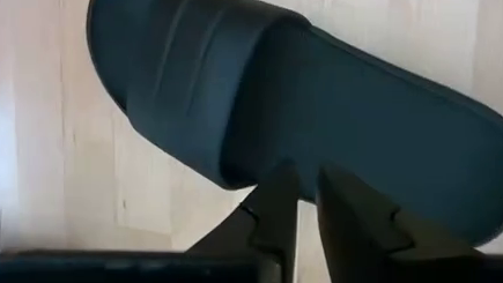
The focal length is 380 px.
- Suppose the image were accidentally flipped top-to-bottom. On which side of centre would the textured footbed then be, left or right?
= right
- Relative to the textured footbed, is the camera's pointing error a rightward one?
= no
